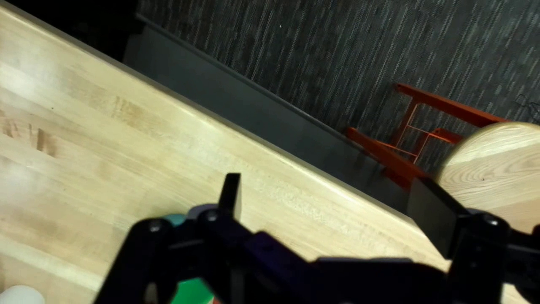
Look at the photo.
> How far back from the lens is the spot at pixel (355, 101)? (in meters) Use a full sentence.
The distance from the camera to the spot at pixel (355, 101) is 1.348 meters.
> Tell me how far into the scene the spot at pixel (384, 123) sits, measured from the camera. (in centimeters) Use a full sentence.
In this image, the depth of the spot at pixel (384, 123) is roughly 138.1 centimeters.
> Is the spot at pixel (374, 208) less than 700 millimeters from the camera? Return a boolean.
True
